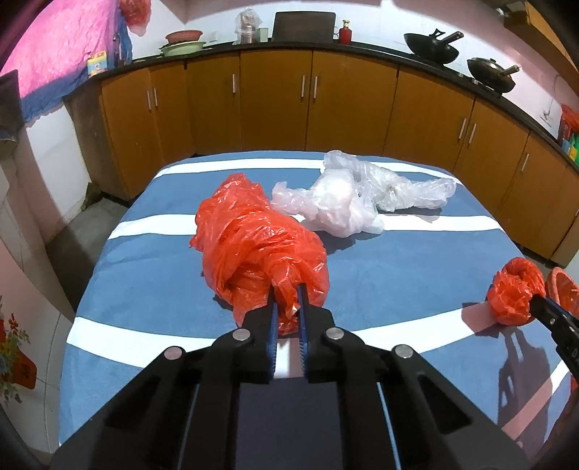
Please determine how far apart the blue-and-white striped table at (x=163, y=289) and the crumpled red plastic bag at (x=253, y=246) are. about 10 centimeters
How far does the camera sit from the blue-and-white striped table at (x=163, y=289)? about 16 centimeters
The crumpled red plastic bag at (x=253, y=246) — depth? about 12 centimeters
Estimate the distance between the camera and pixel (x=168, y=282). about 16 centimeters
